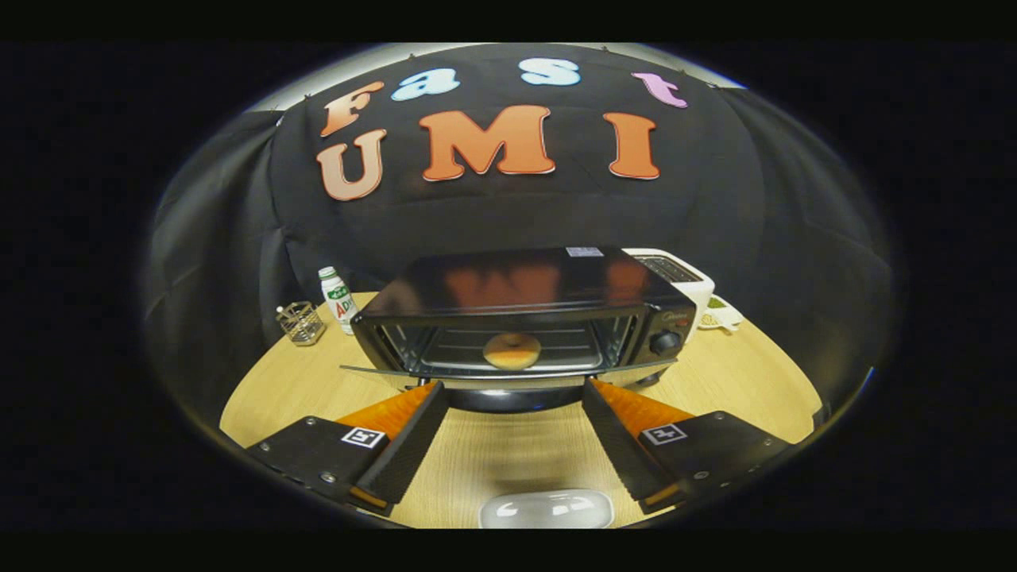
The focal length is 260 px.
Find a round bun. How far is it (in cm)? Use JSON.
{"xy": [512, 350], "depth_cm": 32.7}
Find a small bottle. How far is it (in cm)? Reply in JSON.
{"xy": [338, 299], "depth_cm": 46.2}
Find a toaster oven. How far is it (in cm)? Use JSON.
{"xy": [521, 318], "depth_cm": 23.8}
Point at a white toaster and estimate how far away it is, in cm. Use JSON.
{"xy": [685, 276], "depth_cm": 38.5}
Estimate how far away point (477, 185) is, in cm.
68.6
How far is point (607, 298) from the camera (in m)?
0.251
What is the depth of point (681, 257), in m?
0.749
